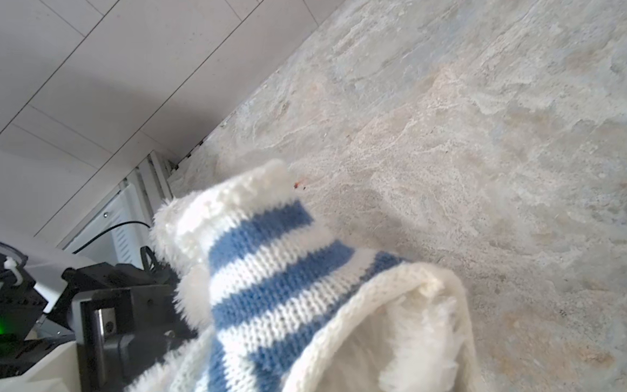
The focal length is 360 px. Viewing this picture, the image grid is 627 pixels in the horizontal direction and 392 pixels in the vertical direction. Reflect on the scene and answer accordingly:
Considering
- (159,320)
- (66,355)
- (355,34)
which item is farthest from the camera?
(355,34)

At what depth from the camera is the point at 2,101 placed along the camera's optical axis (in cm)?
59.4

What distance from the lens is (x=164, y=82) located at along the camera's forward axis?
65.7 cm

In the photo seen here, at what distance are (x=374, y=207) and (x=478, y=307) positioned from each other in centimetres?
16.4

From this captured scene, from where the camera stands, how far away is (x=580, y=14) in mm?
400

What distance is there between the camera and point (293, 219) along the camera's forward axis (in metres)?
0.103

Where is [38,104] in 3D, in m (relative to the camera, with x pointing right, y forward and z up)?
(-0.382, 0.611, 0.113)

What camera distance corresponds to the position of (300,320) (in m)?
0.085

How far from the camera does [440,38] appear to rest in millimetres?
486

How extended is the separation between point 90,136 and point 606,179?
713mm

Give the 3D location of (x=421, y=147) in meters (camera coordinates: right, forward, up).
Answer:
(0.130, 0.434, 0.051)

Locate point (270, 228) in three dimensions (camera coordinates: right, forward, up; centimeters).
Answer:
(-1.1, 9.9, -0.9)

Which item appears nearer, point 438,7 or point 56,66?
point 438,7

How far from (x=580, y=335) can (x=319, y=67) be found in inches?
18.63

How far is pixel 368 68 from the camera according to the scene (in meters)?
0.531

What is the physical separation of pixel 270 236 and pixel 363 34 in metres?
0.522

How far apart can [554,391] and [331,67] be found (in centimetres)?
47.8

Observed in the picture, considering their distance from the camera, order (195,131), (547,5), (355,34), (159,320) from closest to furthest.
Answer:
(159,320) → (547,5) → (355,34) → (195,131)

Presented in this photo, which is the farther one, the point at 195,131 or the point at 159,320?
the point at 195,131

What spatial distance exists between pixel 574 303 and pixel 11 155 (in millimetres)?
771

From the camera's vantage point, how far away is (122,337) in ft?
0.674

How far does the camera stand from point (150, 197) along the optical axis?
2.185 ft

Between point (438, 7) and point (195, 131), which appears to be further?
point (195, 131)
